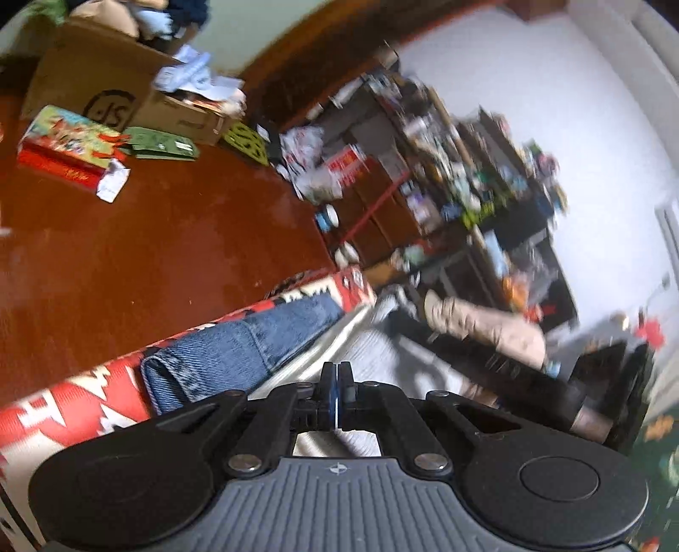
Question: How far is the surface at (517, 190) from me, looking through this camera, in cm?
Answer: 161

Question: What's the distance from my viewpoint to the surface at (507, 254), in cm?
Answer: 156

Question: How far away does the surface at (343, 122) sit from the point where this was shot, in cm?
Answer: 211

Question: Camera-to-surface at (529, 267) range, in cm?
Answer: 151

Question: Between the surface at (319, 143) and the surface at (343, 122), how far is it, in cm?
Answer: 35

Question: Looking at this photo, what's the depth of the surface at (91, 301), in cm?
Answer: 56

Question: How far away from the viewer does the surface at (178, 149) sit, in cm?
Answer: 102

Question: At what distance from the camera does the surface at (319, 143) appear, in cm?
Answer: 196

